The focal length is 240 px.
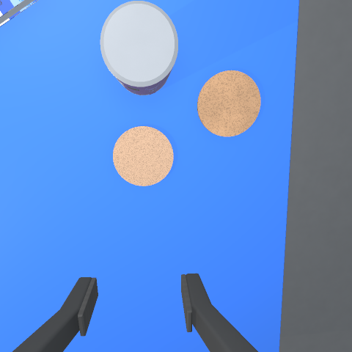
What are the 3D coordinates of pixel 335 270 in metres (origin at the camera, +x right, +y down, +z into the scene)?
(0.790, 0.468, 1.232)

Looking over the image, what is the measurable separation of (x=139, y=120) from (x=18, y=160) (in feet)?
0.621

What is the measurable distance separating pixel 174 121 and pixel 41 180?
8.63 inches

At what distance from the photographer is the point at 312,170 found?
108.4 centimetres

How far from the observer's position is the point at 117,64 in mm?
220

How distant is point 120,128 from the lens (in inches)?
13.39

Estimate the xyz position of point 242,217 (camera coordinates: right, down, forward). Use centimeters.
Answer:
(10.8, 6.8, 39.7)

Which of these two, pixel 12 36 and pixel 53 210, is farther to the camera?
pixel 53 210

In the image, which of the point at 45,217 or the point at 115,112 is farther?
the point at 45,217

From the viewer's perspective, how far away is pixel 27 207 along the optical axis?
354 mm

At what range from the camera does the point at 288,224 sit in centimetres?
114.0

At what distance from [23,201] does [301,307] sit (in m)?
1.428

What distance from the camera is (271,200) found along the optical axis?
0.395 meters

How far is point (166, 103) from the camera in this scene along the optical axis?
33.9 centimetres

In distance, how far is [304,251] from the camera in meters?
1.186

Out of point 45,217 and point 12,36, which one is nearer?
point 12,36

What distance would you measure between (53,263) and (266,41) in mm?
469
